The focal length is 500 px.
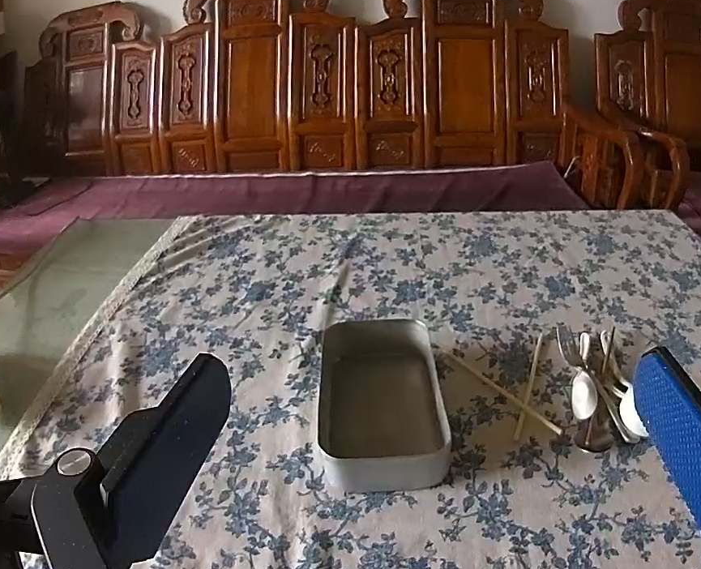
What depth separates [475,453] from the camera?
0.476 meters

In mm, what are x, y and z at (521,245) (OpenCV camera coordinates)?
(301, -65, 842)

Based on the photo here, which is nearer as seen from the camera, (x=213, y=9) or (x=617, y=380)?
(x=617, y=380)

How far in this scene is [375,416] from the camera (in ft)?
1.752

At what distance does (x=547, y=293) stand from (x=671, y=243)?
33.4 centimetres

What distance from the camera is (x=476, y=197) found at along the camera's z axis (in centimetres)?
130.8

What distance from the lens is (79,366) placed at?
0.617 metres

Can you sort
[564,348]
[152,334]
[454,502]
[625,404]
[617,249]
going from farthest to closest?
[617,249], [152,334], [564,348], [625,404], [454,502]

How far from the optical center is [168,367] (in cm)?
62.1

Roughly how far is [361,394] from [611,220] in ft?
2.177

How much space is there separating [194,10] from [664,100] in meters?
1.679

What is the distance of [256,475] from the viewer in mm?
474

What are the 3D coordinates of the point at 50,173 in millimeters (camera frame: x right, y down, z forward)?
(-1229, -388, 1717)

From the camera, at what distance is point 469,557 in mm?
376

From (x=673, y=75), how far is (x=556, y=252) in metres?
1.129

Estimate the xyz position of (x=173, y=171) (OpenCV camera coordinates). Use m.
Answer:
(-0.640, -0.380, 1.672)

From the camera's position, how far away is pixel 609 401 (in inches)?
19.29

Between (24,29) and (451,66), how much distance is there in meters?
1.789

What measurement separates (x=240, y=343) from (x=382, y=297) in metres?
0.218

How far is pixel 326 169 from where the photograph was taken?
1587mm

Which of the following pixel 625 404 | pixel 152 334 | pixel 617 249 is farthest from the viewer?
pixel 617 249

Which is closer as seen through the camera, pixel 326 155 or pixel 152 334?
pixel 152 334
